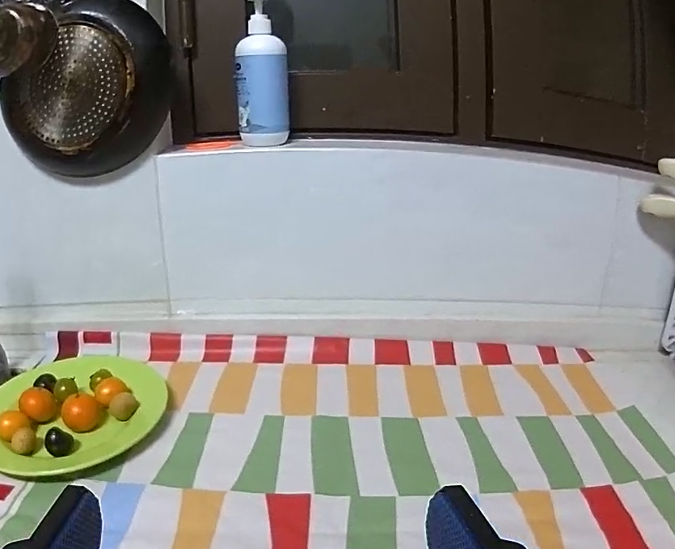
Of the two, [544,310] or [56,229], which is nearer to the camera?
[56,229]

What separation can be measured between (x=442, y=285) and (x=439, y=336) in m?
0.07

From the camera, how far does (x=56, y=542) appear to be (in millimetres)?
74

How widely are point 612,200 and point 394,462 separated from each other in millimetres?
453

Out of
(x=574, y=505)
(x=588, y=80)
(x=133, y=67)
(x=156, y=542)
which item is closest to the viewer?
(x=156, y=542)

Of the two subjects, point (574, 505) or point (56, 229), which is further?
point (56, 229)

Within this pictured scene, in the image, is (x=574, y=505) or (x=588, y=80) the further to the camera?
(x=588, y=80)

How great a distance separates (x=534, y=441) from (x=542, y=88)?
17.82 inches

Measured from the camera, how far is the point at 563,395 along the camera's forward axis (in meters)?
0.53

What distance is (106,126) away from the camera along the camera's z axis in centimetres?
49.3

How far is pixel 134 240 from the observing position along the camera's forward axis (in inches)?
22.79

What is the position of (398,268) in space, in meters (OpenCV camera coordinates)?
(0.074, -0.009, 0.610)

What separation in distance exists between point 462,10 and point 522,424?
19.84 inches

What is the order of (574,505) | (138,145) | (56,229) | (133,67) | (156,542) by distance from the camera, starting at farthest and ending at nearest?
(56,229)
(138,145)
(133,67)
(574,505)
(156,542)

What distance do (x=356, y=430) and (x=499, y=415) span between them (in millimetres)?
156

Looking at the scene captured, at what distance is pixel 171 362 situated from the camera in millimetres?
576

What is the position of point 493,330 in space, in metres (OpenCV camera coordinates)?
(0.203, 0.067, 0.622)

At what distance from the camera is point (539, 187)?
1.918ft

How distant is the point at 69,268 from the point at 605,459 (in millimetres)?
665

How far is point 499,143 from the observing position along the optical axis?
2.072ft

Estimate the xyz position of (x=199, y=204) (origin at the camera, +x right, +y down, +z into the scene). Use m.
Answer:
(-0.161, -0.085, 0.571)

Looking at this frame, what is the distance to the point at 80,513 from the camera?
0.282 ft

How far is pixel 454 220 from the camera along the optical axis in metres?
0.59
